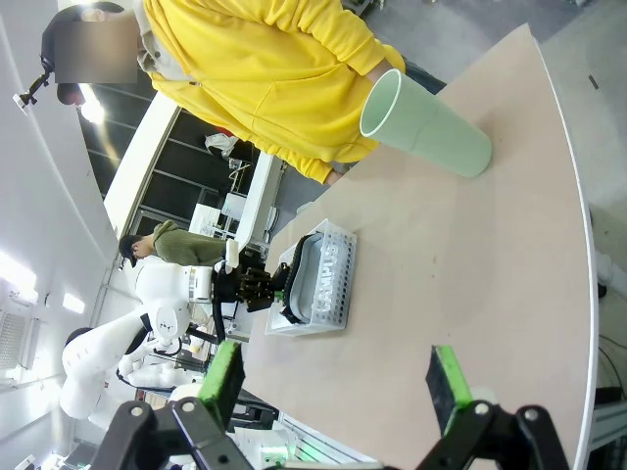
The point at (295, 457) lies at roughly 91.1 cm from the camera.
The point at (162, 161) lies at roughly 644.5 cm from the camera.
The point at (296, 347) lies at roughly 83.0 cm from the camera.
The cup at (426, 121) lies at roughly 36.7 cm from the camera.
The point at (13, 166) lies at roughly 179.1 cm from the camera.
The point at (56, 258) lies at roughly 308.5 cm from the camera.
